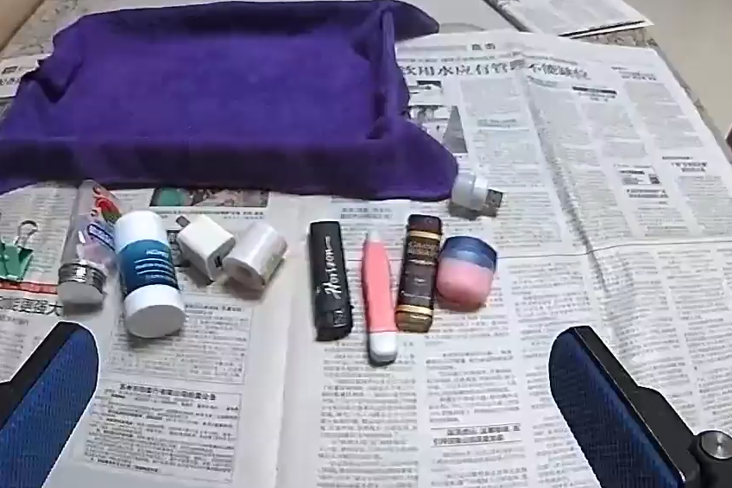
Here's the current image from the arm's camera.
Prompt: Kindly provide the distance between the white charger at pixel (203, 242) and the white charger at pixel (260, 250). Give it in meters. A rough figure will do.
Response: 0.04m

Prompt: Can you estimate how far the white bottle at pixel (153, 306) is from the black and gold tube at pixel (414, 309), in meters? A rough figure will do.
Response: 0.15m

